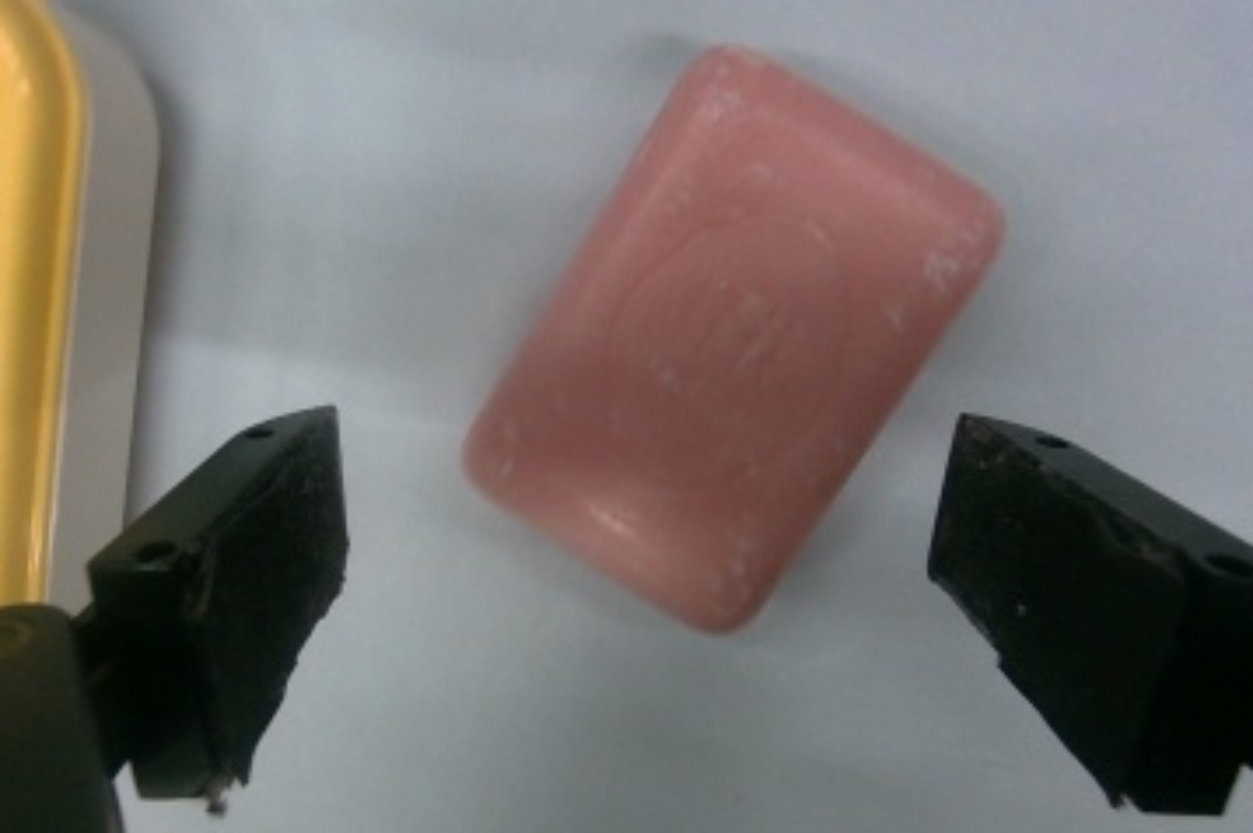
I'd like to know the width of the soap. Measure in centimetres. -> About 5.2 centimetres
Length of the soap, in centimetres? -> About 7.7 centimetres
